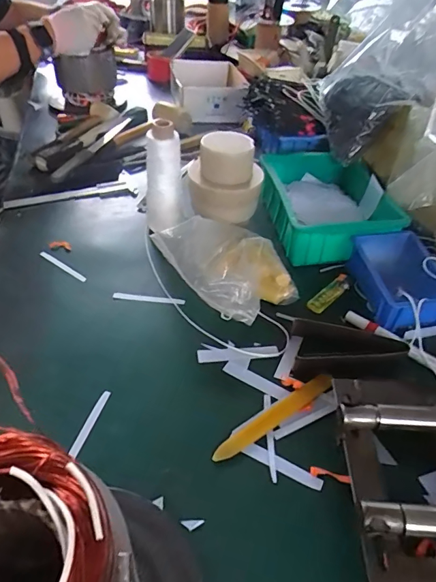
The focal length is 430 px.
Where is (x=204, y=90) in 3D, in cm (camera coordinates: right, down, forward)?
(-3.2, -45.1, 96.5)

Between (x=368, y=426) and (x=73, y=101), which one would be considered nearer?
(x=368, y=426)

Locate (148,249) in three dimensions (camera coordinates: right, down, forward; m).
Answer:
(-0.107, -0.064, 0.660)

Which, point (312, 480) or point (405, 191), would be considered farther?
point (405, 191)

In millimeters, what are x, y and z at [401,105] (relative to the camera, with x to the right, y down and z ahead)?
(290, -292, 675)

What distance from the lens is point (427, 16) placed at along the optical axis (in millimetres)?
562

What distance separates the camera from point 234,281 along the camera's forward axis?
53.1 centimetres

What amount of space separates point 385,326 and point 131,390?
32.0 centimetres

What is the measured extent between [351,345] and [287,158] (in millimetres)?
381

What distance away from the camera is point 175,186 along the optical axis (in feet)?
2.153

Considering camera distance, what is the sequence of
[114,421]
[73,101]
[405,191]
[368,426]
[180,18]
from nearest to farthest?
1. [368,426]
2. [114,421]
3. [405,191]
4. [73,101]
5. [180,18]

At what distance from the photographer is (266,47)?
4.105ft

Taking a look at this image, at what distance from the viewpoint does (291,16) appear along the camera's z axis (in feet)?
3.698

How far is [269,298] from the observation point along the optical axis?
0.568 meters

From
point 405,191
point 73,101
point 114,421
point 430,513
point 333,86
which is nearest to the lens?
point 430,513

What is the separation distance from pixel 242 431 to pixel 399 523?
0.160 m

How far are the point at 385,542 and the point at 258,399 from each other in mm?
178

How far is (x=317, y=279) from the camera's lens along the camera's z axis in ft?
2.016

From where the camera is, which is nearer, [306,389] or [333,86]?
[306,389]

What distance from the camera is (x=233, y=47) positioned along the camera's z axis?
128.1 cm

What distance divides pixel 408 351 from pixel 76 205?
1.906ft

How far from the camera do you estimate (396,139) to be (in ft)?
2.319

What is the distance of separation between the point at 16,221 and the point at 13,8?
2.337 feet
